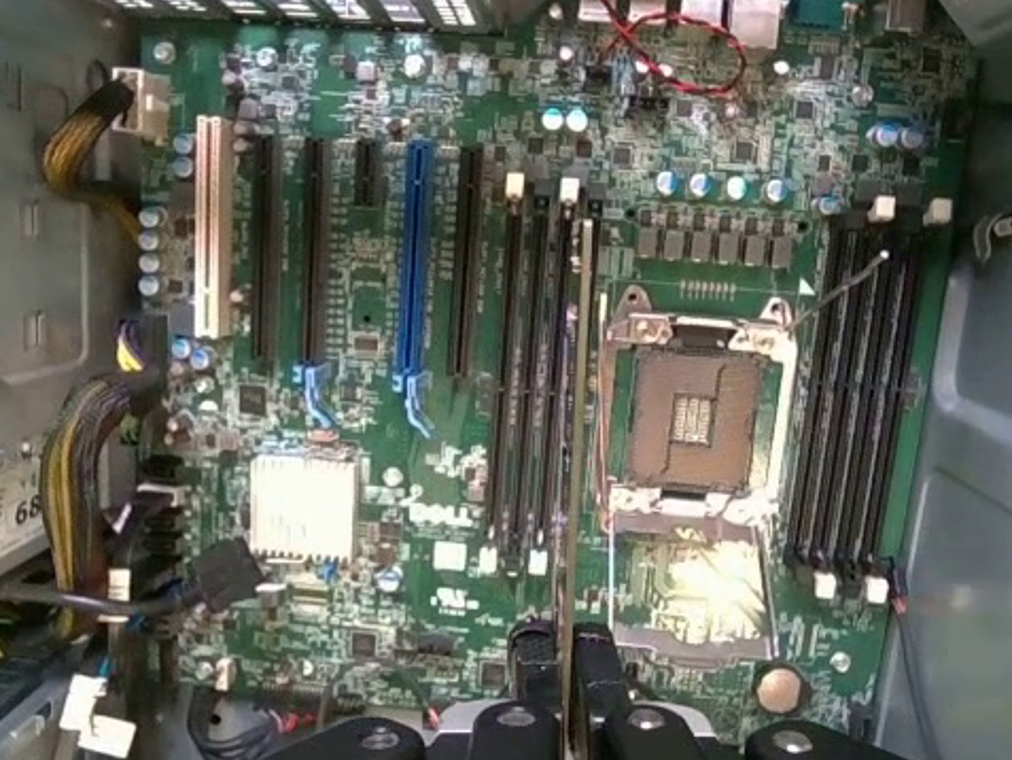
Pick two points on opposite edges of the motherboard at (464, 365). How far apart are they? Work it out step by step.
Real span ≈ 30.3 cm
Opposite edges: (170, 365), (928, 365)
Apparent span = 928 − 170 = 758 px
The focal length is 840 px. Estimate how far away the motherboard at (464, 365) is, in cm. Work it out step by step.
Depth = focal length × real span ÷ apparent span = 840 × 30.3 ÷ 758 = 33.6 cm
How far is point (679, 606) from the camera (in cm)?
35.2
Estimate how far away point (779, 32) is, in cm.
30.8
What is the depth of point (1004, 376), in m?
0.28
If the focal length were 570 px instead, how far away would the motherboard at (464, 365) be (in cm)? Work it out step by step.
Depth = focal length × real span ÷ apparent span = 570 × 30.3 ÷ 758 = 22.8 cm
